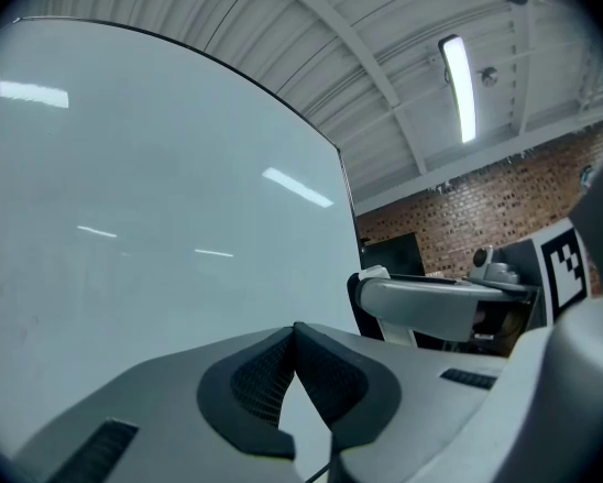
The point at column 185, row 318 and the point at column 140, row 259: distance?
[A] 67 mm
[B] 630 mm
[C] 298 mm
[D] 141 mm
A
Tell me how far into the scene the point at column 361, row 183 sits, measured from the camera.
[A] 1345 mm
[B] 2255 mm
B
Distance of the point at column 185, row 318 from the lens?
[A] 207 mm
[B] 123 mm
B
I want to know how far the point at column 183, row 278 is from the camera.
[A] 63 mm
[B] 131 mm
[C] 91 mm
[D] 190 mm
B
